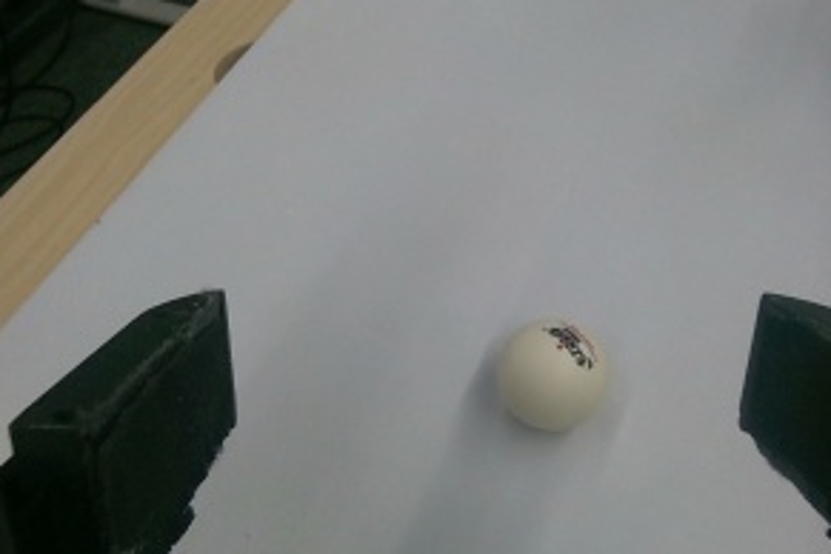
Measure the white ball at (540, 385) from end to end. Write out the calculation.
Real size ≈ 3.9 cm
Opposite edges: (513, 413), (590, 336)
Size in the image = √((590 − 513)² + (413 − 336)²) = 109 px
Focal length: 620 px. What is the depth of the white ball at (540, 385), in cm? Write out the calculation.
Distance from the camera = focal length × real size / size in the image = 620 × 3.9 / 109 = 22.2 cm
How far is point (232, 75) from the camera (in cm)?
38.4
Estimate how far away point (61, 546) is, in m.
0.06
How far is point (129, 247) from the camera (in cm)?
32.2
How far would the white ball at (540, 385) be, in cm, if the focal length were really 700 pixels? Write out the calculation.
Distance from the camera = focal length × real size / size in the image = 700 × 3.9 / 109 = 25.0 cm
